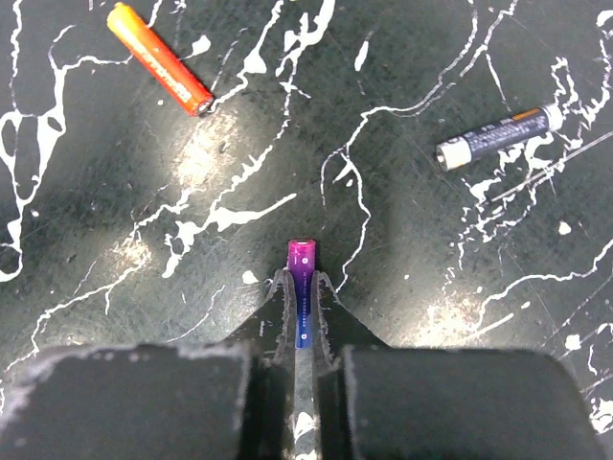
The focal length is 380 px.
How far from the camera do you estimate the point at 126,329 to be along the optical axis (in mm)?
161

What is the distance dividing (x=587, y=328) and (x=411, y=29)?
13.8 cm

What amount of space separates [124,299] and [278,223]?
0.074 meters

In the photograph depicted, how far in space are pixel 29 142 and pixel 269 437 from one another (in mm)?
151

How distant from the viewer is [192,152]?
146 millimetres

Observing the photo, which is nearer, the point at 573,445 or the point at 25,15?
the point at 573,445

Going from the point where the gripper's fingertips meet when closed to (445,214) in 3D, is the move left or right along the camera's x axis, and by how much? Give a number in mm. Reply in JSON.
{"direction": "right", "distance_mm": 55}

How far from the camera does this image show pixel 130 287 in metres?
0.157

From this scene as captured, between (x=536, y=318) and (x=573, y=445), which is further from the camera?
(x=536, y=318)

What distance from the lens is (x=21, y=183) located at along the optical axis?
151 millimetres

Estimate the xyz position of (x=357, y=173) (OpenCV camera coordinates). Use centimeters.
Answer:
(1.8, -2.3, 14.5)

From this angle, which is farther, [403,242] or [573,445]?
[403,242]

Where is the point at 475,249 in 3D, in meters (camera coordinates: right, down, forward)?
(0.065, 0.006, 0.148)

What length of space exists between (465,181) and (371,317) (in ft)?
0.216

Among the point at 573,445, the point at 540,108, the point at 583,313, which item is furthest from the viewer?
the point at 583,313

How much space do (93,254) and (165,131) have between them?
0.197ft

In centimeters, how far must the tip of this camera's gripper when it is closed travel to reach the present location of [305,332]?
2.0

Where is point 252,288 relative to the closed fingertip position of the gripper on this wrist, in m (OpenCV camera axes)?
(-0.022, 0.003, 0.006)

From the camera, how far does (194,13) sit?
13.6 centimetres

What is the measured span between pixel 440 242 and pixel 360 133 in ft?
0.174

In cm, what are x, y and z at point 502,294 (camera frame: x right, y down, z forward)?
(7.8, 2.5, 15.1)

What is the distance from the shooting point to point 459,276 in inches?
5.92

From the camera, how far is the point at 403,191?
0.145 metres

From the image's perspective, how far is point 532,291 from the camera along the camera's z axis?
150 millimetres

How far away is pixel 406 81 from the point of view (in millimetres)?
137

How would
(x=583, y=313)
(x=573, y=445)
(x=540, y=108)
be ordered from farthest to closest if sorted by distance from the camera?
(x=583, y=313) → (x=540, y=108) → (x=573, y=445)

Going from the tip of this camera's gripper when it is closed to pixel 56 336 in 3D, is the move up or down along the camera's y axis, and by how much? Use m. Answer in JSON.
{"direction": "down", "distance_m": 0.026}
